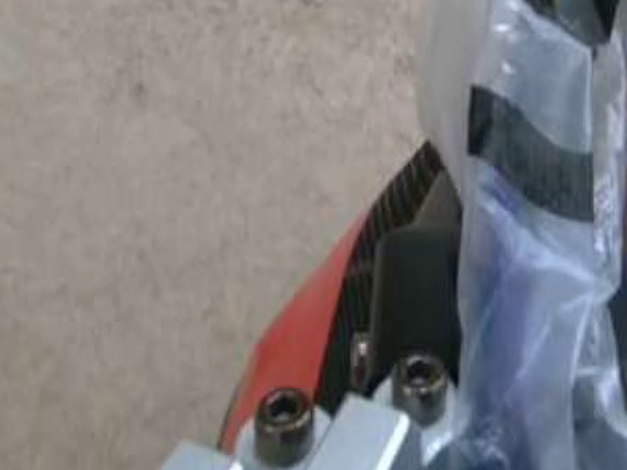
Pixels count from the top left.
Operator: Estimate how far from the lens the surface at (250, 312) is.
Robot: Approx. 45.3 cm.
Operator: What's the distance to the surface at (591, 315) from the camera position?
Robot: Approx. 9.1 cm.
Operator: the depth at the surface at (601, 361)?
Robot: Approx. 9.0 cm.
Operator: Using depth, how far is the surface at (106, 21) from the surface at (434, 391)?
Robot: Approx. 45.3 cm.
